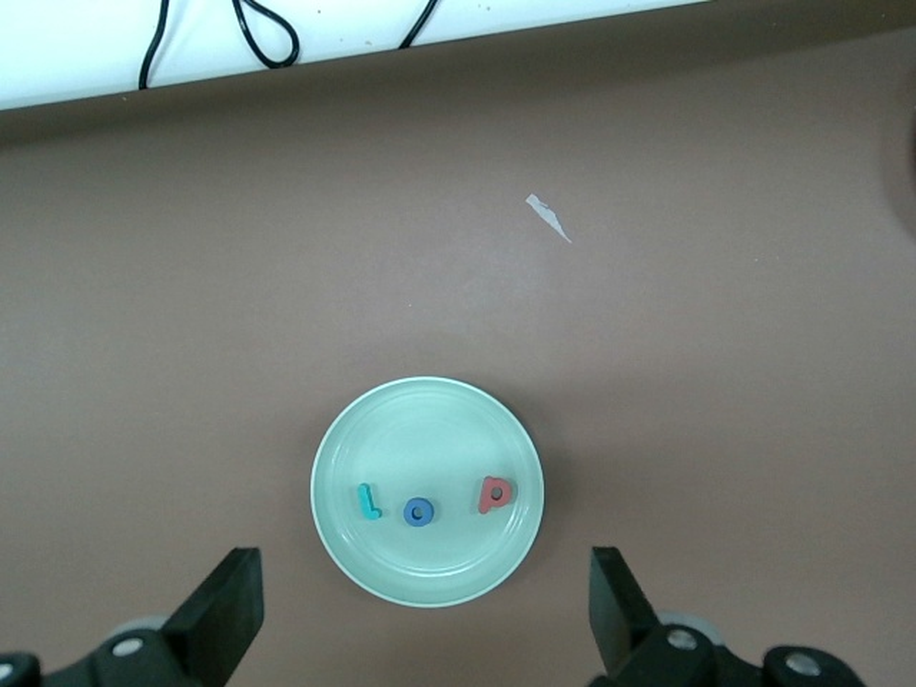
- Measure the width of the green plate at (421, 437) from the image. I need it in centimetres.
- My estimate is 19.7 centimetres.
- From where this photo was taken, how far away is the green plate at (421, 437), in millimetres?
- The depth is 487 millimetres.
